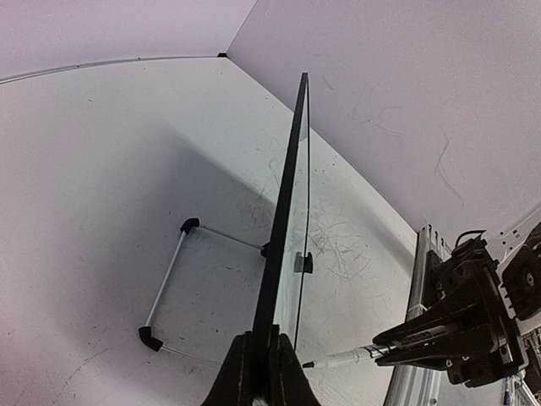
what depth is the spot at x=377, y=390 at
304mm
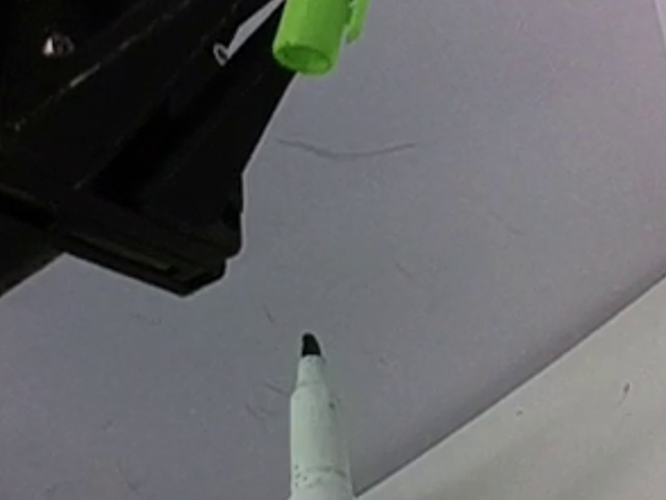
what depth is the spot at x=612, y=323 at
747mm
